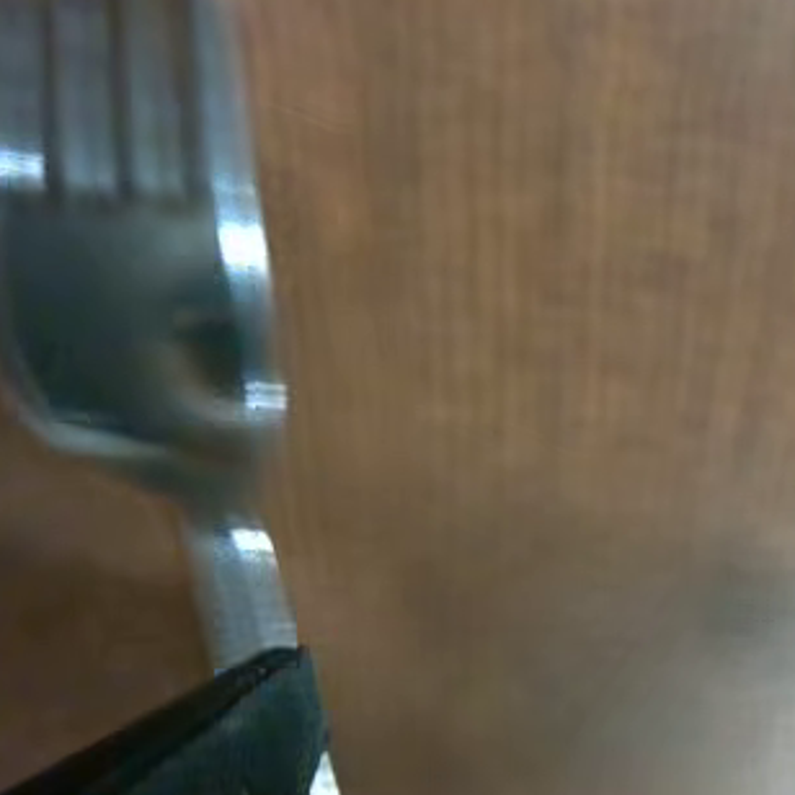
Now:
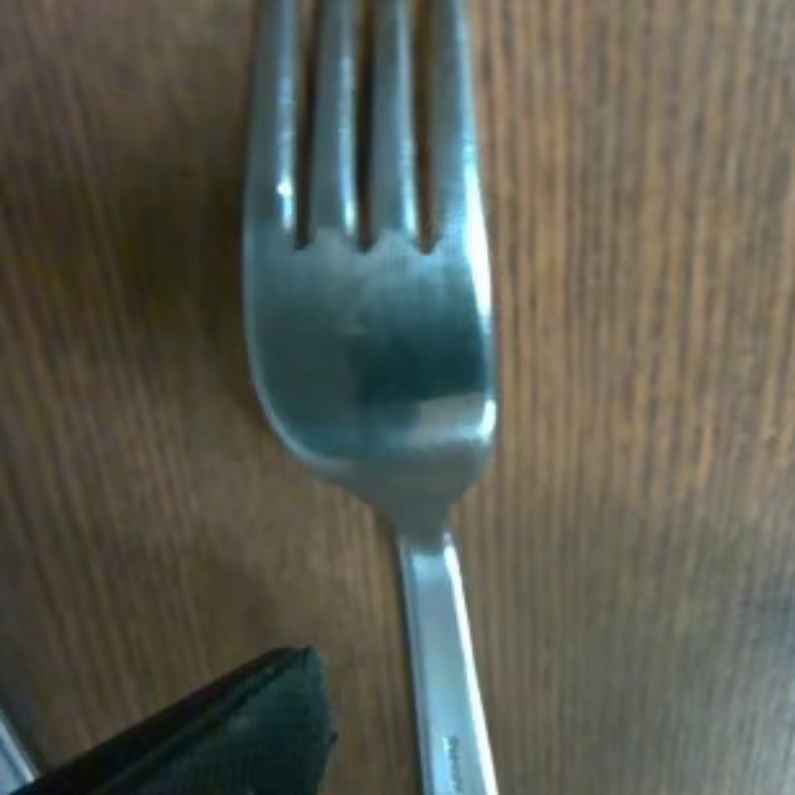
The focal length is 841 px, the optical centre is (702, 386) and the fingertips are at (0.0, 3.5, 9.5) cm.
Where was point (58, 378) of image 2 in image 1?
out of view
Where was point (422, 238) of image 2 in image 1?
[189, 205]
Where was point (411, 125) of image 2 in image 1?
[170, 88]
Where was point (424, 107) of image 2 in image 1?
[184, 70]
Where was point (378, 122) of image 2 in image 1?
[130, 84]
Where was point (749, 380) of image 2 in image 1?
[552, 355]
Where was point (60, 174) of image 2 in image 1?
out of view
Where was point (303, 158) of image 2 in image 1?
[48, 120]
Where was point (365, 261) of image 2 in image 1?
[120, 229]
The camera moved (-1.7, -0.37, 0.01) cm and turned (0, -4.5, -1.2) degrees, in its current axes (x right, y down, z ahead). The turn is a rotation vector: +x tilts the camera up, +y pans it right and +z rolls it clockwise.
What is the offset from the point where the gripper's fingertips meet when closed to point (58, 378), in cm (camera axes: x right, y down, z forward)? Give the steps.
In image 1: out of view, so can't triangulate
Estimated depth ≈ 10.8 cm
Right of the camera = (x - centre x) × depth / focal length = (58 - 702) × 10.8 / 841 = -8.3 cm
Down from the camera = (y - centre y) × depth / focal length = (378 - 386) × 10.8 / 841 = -0.1 cm
From the fingertips = (right, down, depth) - fingertips = (-8.3, -0.1, 10.8) - (0.0, 3.5, 9.5) = (-8.3, -3.6, 1.3) cm
Between the fingers? no
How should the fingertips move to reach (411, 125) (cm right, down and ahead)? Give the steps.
In image 1: (170, 88)
Lens distortion: small
Without the rotation = (170, 88) rotated by (0, 4.5, 1.2) degrees = (264, 91)
Shift in x = 264 - 411 = -147 px
Pixels from centre = 264 - 702 = -438 px
Depth = (focal length × move right - pixels from centre × move ahead) / shift = (841 × (-1.7) - (-438) × 0.01) / (-147) = (-1429.7 - (-4.38)) / (-147) = -1425.32 / (-147) = 9.7 cm
Right of the camera = (x - centre x) × depth / focal length = (411 - 702) × 9.7 / 841 = -3.4 cm
Down from the camera = (y - centre y) × depth / focal length = (125 - 386) × 9.7 / 841 = -3.0 cm
From the fingertips = (right, down, depth) - fingertips = (-3.4, -3.0, 9.7) - (0.0, 3.5, 9.5) = (-3.4, -6.5, 0.2) cm
Between the fingers? no
